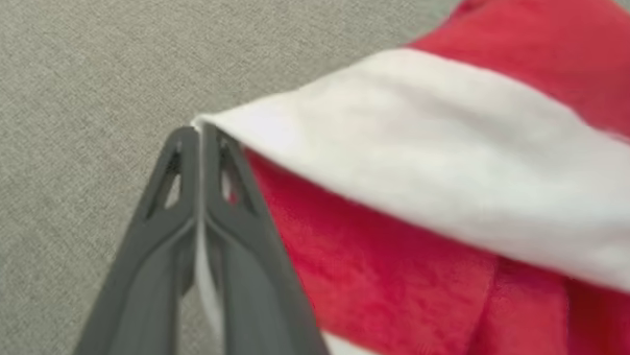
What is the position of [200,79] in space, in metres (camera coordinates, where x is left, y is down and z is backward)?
(0.054, -0.047, -0.246)

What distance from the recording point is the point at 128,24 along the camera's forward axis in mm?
268

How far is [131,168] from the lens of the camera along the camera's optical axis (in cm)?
21.6

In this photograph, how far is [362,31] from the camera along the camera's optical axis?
27.2 cm

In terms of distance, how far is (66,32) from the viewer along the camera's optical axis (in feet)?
0.865

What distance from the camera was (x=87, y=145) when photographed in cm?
22.1

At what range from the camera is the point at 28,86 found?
0.239 meters

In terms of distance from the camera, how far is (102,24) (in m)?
0.267

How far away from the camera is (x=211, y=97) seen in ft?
0.786

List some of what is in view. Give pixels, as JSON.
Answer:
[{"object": "white band", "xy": [505, 164]}, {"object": "garment", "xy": [567, 27]}]
